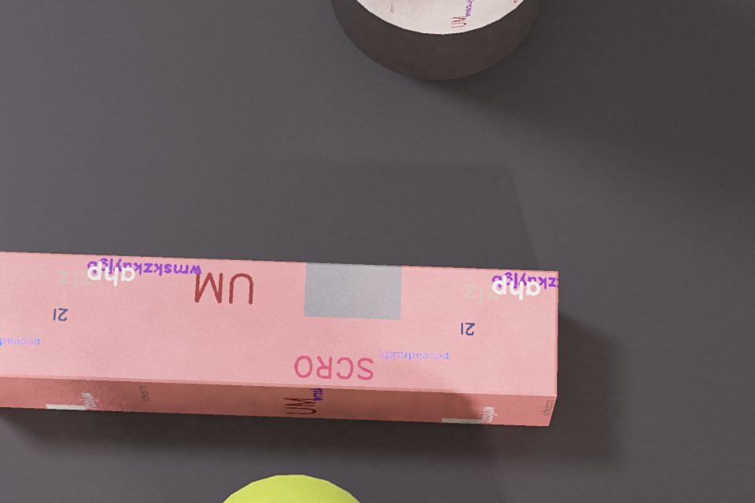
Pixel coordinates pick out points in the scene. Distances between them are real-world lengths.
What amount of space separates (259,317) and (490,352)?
0.247ft

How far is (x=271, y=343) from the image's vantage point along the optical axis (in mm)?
847

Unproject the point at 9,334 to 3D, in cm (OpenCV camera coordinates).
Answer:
(-11.8, 2.7, 84.7)

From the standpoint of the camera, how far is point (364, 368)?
0.84 metres

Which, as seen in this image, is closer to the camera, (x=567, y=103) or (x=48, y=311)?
(x=48, y=311)

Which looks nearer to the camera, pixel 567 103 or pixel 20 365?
pixel 20 365

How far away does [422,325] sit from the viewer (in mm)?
849

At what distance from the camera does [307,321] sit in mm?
849

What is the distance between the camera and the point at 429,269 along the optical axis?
2.806ft

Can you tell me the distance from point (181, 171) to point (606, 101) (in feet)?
0.49

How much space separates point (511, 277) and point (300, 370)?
0.248ft

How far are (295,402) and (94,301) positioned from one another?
7.3 cm

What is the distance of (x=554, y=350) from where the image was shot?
2.778 ft

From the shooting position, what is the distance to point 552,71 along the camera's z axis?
92.0cm

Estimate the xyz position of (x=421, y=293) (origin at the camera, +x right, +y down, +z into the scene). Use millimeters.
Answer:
(14, 14, 853)

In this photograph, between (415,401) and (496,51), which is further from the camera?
(496,51)

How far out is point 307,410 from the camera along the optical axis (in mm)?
869

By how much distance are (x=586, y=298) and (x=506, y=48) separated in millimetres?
93

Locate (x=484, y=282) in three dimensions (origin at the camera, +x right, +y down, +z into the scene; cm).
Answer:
(3.5, 1.0, 85.4)

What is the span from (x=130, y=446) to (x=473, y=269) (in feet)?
0.42

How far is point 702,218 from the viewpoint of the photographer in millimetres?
903
